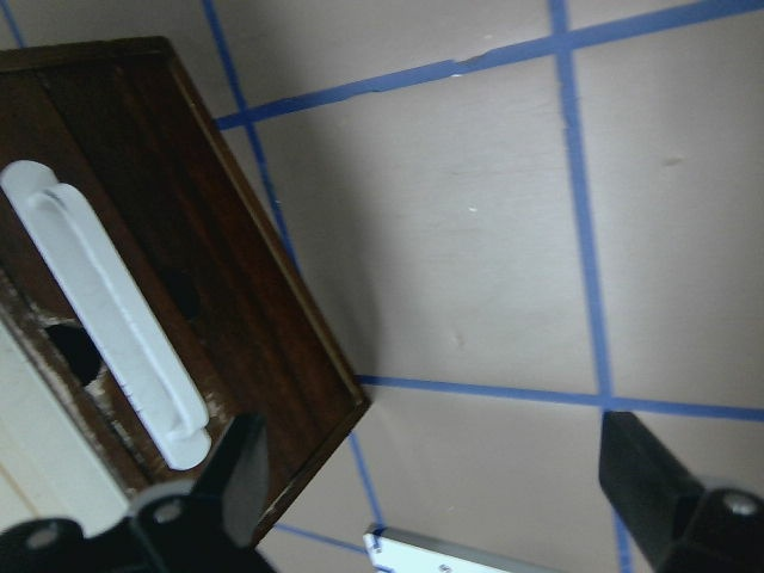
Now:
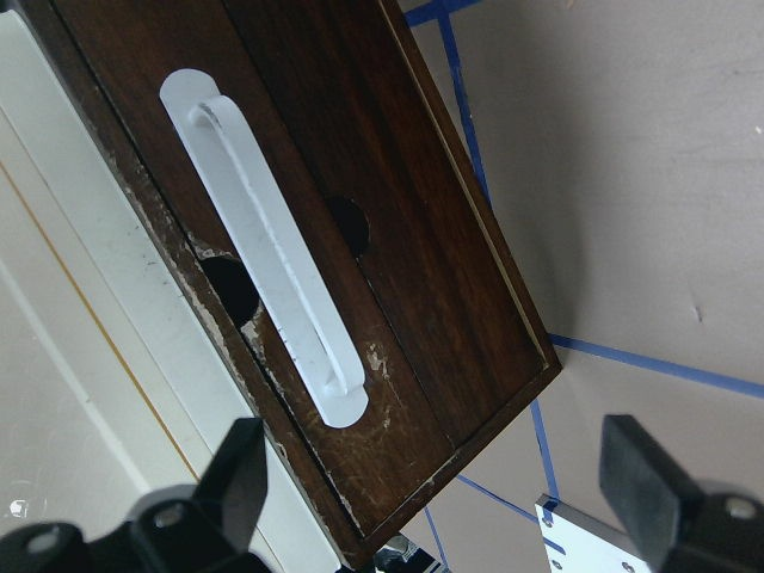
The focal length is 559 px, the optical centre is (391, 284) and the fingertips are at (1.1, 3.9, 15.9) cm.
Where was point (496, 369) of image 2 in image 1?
[317, 408]
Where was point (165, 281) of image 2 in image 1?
[10, 349]
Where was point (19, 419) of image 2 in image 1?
out of view
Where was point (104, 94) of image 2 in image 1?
out of view
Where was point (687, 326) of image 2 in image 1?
[453, 351]
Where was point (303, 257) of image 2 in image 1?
[148, 318]
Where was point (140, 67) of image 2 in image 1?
out of view
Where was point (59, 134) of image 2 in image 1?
out of view
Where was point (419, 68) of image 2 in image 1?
[230, 162]
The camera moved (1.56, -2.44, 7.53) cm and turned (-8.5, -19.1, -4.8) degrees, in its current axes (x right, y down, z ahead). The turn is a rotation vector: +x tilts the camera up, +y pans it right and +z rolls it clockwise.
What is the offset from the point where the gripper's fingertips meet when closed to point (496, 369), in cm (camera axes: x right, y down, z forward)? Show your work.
Same point in image 1: (317, 408)
Lens distortion: small
With the camera's turn undone = (317, 408) rotated by (8.5, 19.1, 4.8) degrees = (498, 325)
Shift in y = 325 - 369 = -44 px
Pixels from centre = 325 - 284 = 41 px
Depth = (focal length × move down - pixels from centre × move ahead) / shift = (559 × (-2.44) - 41 × 7.53) / (-44) = (-1363.96 - 308.73) / (-44) = -1672.69 / (-44) = 38.0 cm
Right of the camera = (x - centre x) × depth / focal length = (496 - 391) × 38.0 / 559 = 7.1 cm
Down from the camera = (y - centre y) × depth / focal length = (369 - 284) × 38.0 / 559 = 5.8 cm
Offset = (right, down, depth) - fingertips = (7.1, 5.8, 38.0) - (1.1, 3.9, 15.9) = (6.0, 1.9, 22.1) cm
Between the fingers? no
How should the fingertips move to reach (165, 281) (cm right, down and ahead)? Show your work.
Same point in image 1: (10, 349)
Lens distortion: small
With the camera's turn undone = (10, 349) rotated by (8.5, 19.1, 4.8) degrees = (240, 242)
Shift in x = 240 - 165 = 75 px
Pixels from centre = 240 - 391 = -151 px
Depth = (focal length × move right - pixels from centre × move ahead) / shift = (559 × 1.56 - (-151) × 7.53) / 75 = (872.04 - (-1137.03)) / 75 = 2009.07 / 75 = 26.8 cm
Right of the camera = (x - centre x) × depth / focal length = (165 - 391) × 26.8 / 559 = -10.8 cm
Down from the camera = (y - centre y) × depth / focal length = (281 - 284) × 26.8 / 559 = -0.1 cm
Offset = (right, down, depth) - fingertips = (-10.8, -0.1, 26.8) - (1.1, 3.9, 15.9) = (-11.9, -4.0, 10.9) cm
Between the fingers? no
